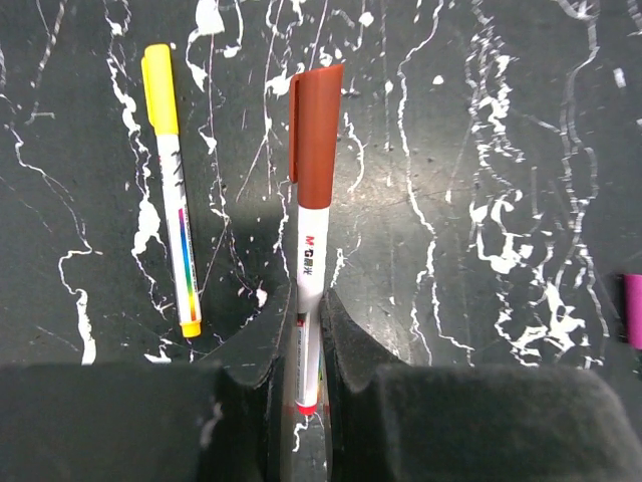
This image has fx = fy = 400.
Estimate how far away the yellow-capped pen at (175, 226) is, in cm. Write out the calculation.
Real span ≈ 14.1 cm
Edges: (154, 46), (188, 337)
Span in the image = sqrt((188 - 154)^2 + (337 - 46)^2) = 293 px
Distance from the camera = focal length * real span / span in the image = 400 * 14.1 / 293 = 19.2 cm
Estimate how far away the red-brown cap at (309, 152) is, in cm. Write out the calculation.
Real span ≈ 4.0 cm
Edges: (305, 207), (317, 70)
Span in the image = sqrt((317 - 305)^2 + (207 - 70)^2) = 138 px
Distance from the camera = focal length * real span / span in the image = 400 * 4.0 / 138 = 11.6 cm
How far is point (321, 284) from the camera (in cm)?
13.9
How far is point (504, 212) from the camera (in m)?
0.212
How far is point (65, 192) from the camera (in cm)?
19.5
